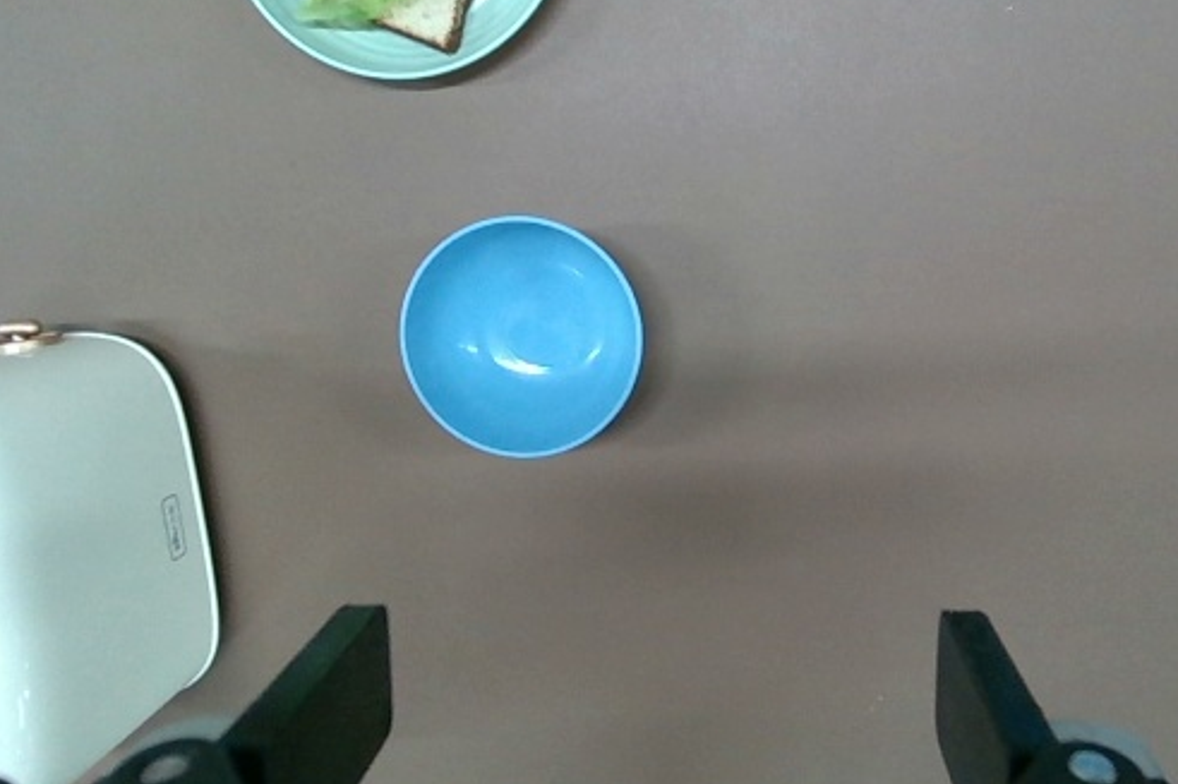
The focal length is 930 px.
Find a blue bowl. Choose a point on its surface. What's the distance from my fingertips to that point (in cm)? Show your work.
Where the fingertips would meet: pixel (668, 630), depth ≈ 16.4 cm
Blue bowl: pixel (521, 334), depth ≈ 55.0 cm
Forward = object depth − fingertip depth = 55.0 − 16.4 = 38.6 cm
Right of the fingertips ≈ -11.1 cm
Down from the fingertips ≈ -2.9 cm
Total distance = √(forward² + right² + down²) = √(38.6² + (-11.1)² + (-2.9)²) = 40.3 cm
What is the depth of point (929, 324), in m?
0.55
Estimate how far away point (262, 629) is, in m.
0.59
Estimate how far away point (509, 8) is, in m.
0.54
